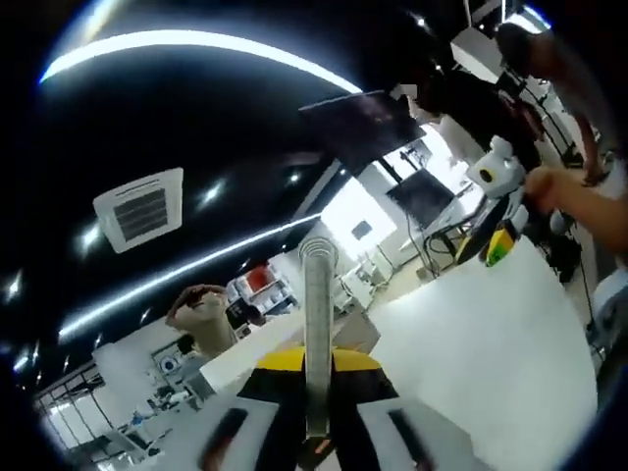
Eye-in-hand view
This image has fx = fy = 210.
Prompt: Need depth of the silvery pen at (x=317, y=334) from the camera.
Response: 0.07 m

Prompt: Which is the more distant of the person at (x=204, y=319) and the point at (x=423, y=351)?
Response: The person at (x=204, y=319)

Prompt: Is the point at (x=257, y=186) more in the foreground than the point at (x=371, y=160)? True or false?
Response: False

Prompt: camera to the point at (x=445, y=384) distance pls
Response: 0.23 m

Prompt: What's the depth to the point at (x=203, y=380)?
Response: 1.51 m

